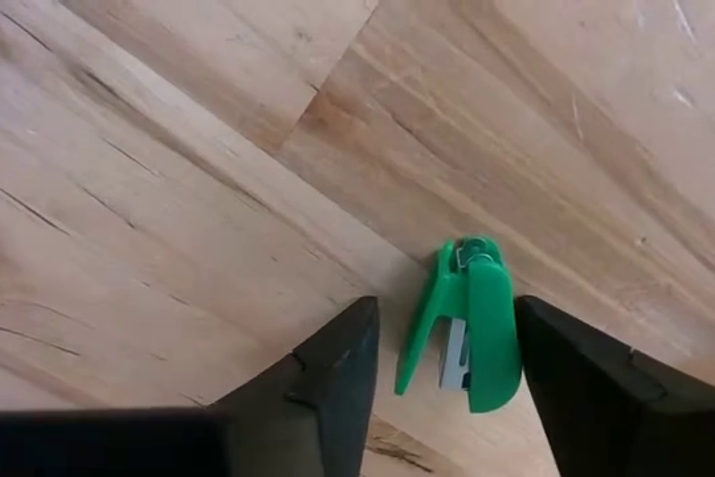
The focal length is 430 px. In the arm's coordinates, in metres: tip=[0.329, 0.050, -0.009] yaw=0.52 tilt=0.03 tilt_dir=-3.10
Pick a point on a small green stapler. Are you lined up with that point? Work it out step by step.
Small green stapler: at (464, 325)
Going straight down, the gripper lands at: (451, 312)
Error right in the picture ≈ 0.002 m
Error up in the picture ≈ 0.005 m (as if seen from straight overhead; perspective puts the point's pixel below the landing spot)
Picture right, in the arm's axes = (cos(yaw), sin(yaw)) = (cos(0.52), sin(0.52)) = (0.868, 0.497)
Picture up, in the arm's axes = (-sin(yaw), cos(yaw)) = (-0.497, 0.868)
Move = error right × picture right + error up × picture up = 0.002 × (0.868, 0.497) + 0.005 × (-0.497, 0.868) = (-0.001, 0.005) m
Target = tip + move = (0.329, 0.050) + (-0.001, 0.005) = (0.328, 0.055) m
Distance to move = √((-0.001)² + 0.005²) = 0.005 m
Lined up (within 0.02 m)? 0.005 < 0.02, so yes
